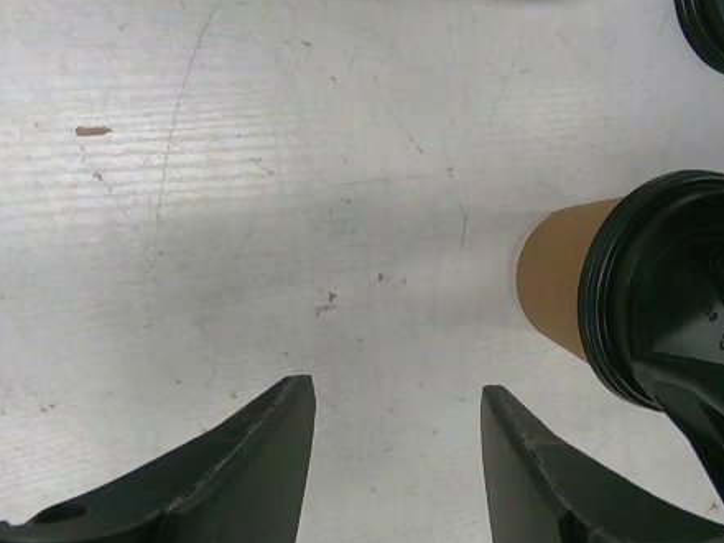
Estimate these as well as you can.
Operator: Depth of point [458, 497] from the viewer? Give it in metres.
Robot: Looks like 0.312 metres.
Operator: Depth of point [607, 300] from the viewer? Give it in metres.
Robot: Looks like 0.214 metres.
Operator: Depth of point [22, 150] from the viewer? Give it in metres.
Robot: Looks like 0.253 metres.
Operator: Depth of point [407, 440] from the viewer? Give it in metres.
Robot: Looks like 0.302 metres.
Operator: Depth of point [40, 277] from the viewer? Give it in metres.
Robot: Looks like 0.258 metres.
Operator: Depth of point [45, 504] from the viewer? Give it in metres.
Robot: Looks like 0.266 metres.
